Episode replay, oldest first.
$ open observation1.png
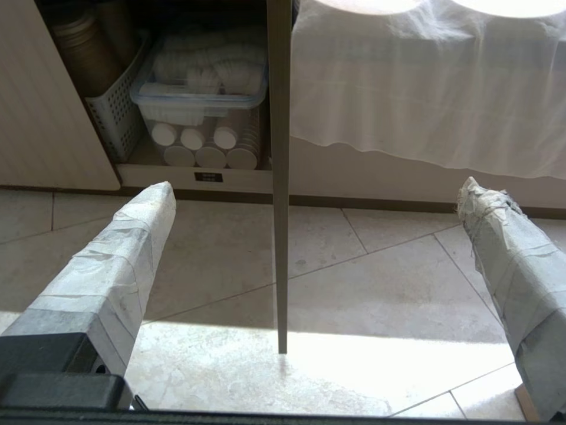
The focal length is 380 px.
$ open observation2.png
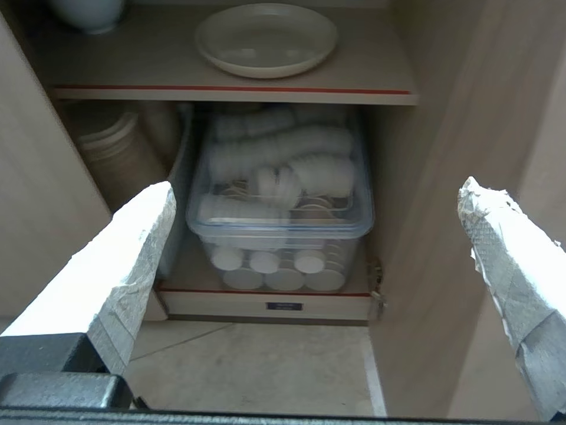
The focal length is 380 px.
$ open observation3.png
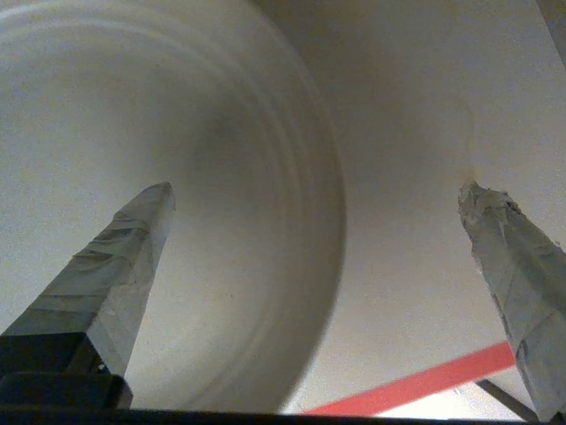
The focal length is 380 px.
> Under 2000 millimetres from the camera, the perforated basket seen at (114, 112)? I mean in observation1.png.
yes
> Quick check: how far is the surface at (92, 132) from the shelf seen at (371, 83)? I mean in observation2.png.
418 millimetres
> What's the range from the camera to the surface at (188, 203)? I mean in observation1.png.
1058 millimetres
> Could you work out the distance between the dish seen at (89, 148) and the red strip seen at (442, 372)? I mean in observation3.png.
165 millimetres
